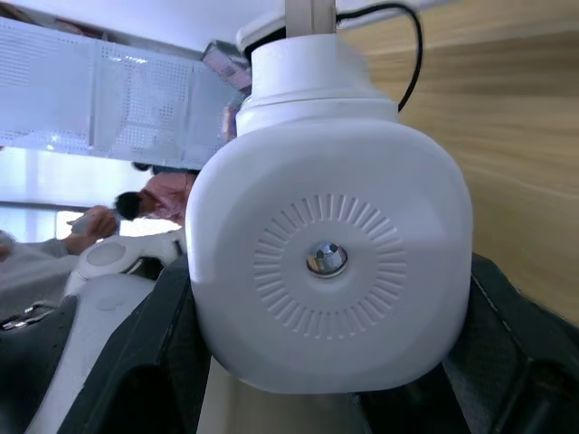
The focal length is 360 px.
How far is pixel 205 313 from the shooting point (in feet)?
0.233

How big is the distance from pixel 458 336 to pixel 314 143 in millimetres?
51

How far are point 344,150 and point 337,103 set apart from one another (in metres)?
0.011

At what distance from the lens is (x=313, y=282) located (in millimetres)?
71

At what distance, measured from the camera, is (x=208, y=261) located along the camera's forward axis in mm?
68

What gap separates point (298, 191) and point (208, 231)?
1.9 cm

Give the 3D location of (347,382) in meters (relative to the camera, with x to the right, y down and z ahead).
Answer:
(0.012, 0.034, 0.072)

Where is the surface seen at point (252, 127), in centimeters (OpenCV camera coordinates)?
(-0.8, -1.8, 7.2)

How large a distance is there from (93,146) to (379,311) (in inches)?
65.26

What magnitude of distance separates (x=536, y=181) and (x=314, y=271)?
348 millimetres

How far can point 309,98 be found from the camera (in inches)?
2.71

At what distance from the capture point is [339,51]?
72 mm

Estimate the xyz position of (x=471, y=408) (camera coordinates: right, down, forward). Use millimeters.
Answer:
(36, 39, 70)

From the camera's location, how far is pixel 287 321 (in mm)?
71

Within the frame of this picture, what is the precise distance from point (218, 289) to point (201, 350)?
16 mm

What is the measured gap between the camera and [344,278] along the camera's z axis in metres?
0.071

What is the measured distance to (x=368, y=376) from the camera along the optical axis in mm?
72

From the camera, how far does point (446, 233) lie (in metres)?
0.067
